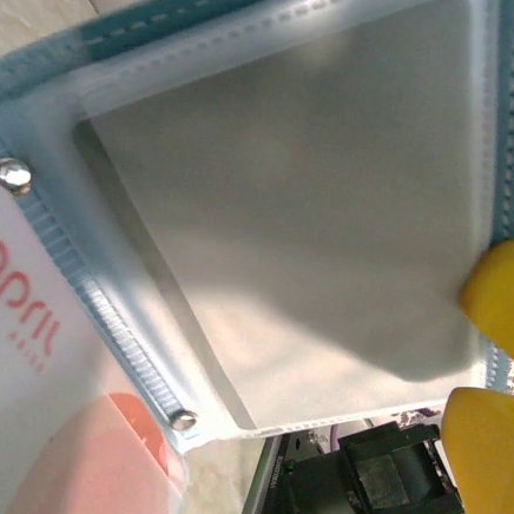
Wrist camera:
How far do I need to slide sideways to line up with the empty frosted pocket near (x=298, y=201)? I'd say 0.6 inches to the right.
